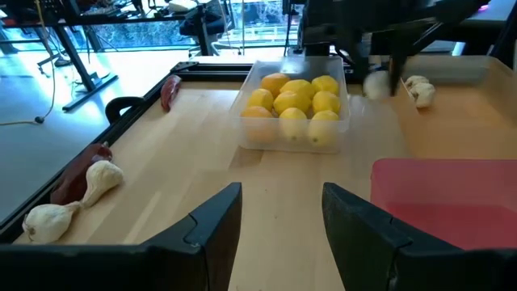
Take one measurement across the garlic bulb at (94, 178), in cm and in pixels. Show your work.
Actual span ≈ 3.8 cm
Edges: (88, 170), (105, 191)
Span in the image = √((105 − 88)² + (191 − 170)²) = 27 px
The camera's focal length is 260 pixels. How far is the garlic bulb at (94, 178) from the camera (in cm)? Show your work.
Distance = focal length × actual span ÷ span in the image = 260 × 3.8 ÷ 27 = 36.6 cm
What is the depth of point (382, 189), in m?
0.32
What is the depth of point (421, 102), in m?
0.47
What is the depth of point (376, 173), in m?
0.31
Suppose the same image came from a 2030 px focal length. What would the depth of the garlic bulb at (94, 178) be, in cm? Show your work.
Distance = focal length × actual span ÷ span in the image = 2030 × 3.8 ÷ 27 = 285.7 cm
